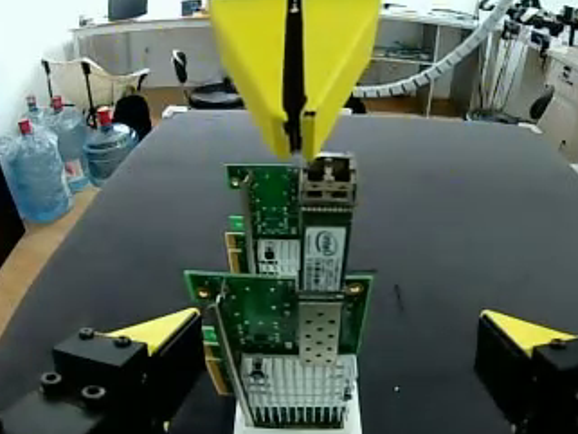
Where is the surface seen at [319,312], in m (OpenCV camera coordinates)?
(0.010, 0.032, 0.126)

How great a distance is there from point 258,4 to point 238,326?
11.5 cm

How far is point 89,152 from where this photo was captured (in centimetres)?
143.1

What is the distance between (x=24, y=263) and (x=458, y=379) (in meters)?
1.695

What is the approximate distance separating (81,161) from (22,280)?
712mm

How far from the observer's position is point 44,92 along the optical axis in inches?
78.13

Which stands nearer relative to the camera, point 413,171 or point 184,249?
point 184,249

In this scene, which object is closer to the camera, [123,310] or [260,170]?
[260,170]

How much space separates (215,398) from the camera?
0.786ft

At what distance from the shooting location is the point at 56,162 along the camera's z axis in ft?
5.063

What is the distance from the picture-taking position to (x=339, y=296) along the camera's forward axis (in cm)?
12.5

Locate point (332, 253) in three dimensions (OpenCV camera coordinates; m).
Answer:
(0.014, 0.011, 0.119)

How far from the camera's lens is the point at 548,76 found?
5.169ft

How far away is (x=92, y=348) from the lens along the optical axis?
2.91 inches

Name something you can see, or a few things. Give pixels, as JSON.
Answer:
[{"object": "metal port", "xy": [325, 175]}]

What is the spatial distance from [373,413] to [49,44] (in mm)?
2656

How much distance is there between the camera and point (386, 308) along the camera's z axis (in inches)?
11.88

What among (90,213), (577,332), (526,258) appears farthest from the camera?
(90,213)
